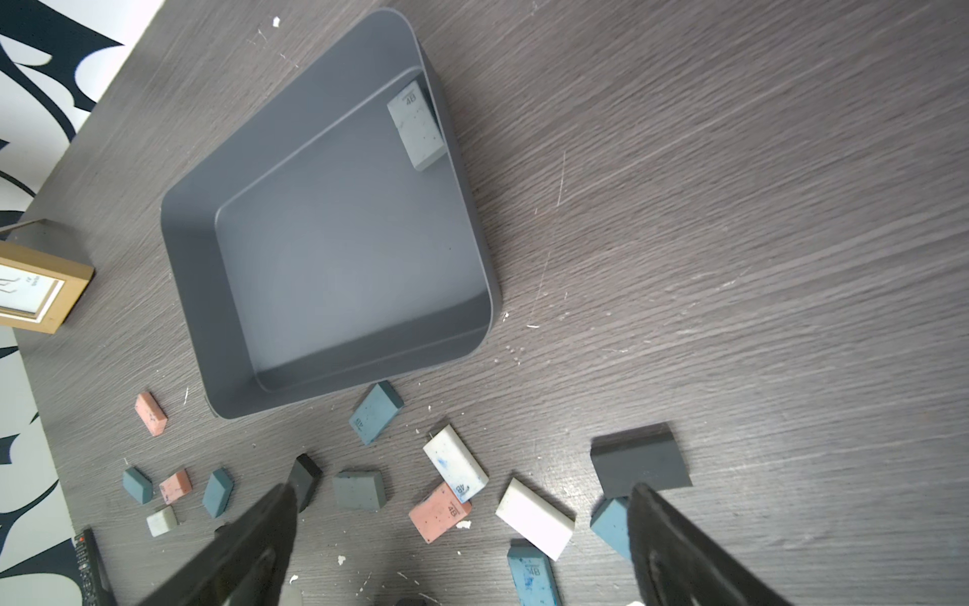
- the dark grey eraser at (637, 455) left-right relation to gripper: right
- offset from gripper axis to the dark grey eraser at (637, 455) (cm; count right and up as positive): [9.2, -6.5]
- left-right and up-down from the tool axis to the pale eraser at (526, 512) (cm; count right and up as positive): [3.6, -11.9]
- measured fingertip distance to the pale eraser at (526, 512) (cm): 14.6
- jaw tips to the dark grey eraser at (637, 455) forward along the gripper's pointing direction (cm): 7.1
